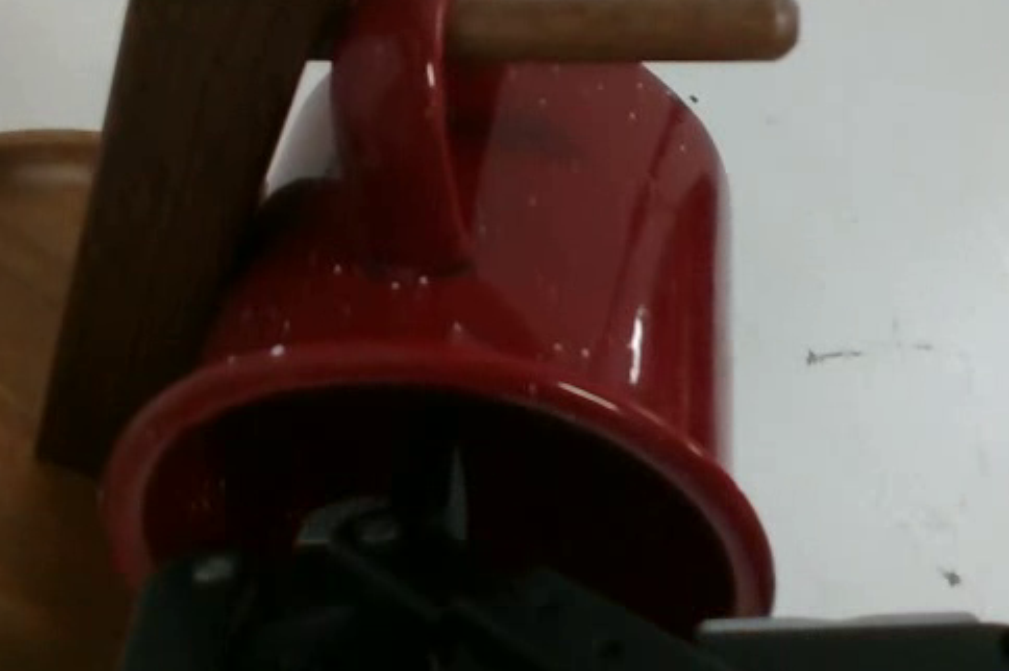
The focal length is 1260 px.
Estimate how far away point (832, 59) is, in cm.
48.8
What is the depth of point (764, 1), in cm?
15.9
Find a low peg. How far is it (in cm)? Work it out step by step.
Position in the image: (620, 28)
Endpoints: (449, 25), (799, 25)
Span in pixels = 799 - 449 = 350 px
Actual span ≈ 4.4 cm
Distance = focal length * actual span / span in pixels = 1260 * 4.4 / 350 = 15.8 cm
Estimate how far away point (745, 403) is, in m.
0.363
